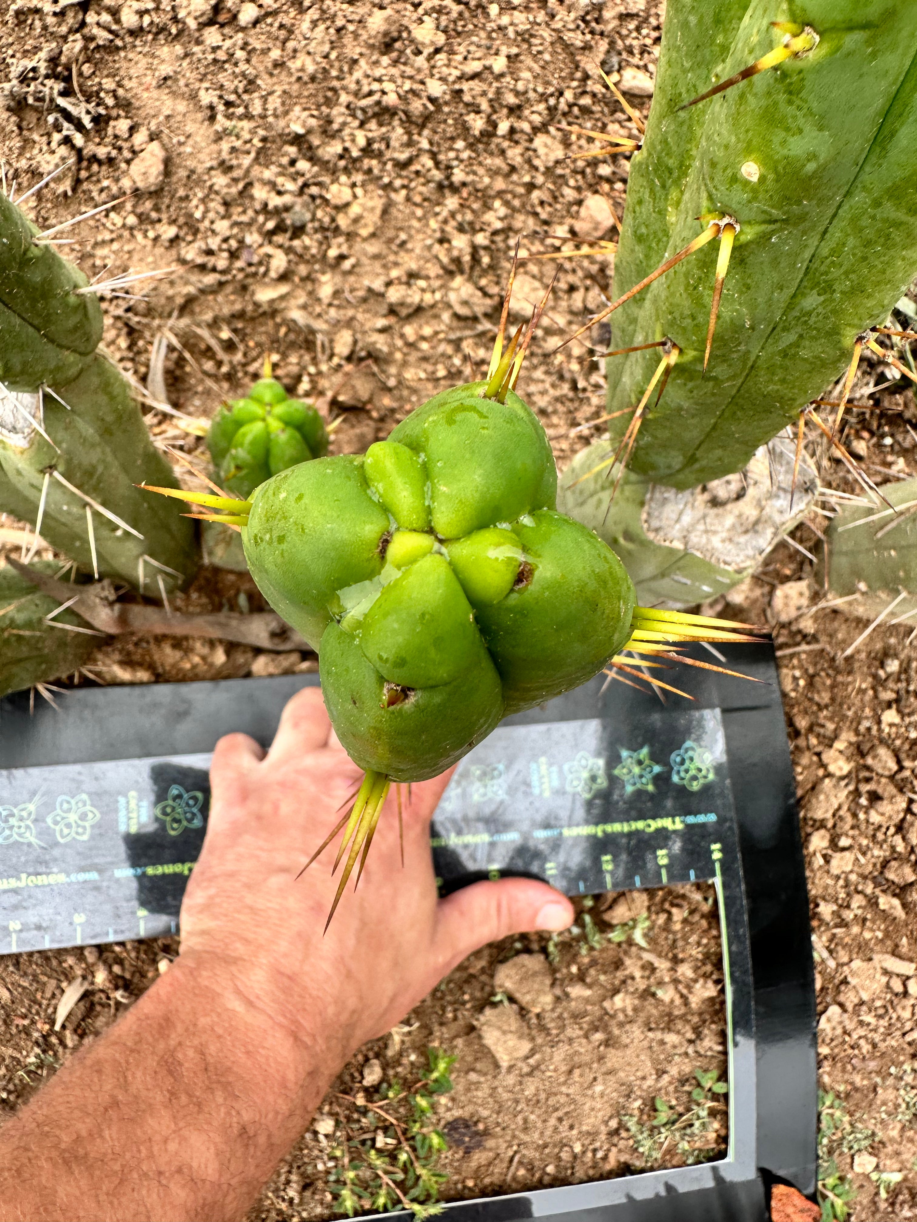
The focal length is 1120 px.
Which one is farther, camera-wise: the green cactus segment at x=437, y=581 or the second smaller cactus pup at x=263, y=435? The second smaller cactus pup is the farther one.
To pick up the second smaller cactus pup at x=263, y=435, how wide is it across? About 4.4 cm across.
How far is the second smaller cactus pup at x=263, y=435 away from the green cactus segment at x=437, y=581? approx 19.5 cm
